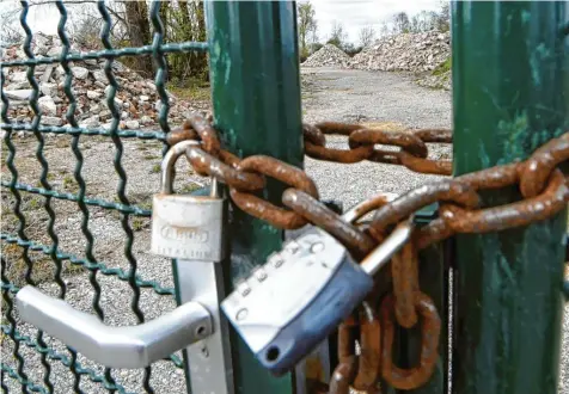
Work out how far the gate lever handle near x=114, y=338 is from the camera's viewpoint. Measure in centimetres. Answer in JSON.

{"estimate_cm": 60.9}

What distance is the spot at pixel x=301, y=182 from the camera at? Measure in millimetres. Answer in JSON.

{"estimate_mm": 594}

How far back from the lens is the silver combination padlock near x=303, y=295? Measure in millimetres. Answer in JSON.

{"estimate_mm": 590}

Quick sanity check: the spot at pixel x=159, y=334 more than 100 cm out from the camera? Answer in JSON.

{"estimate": false}

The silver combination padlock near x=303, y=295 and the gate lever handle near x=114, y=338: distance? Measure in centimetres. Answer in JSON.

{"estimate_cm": 11.9}

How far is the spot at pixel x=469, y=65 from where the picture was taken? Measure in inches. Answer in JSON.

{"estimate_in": 23.4}

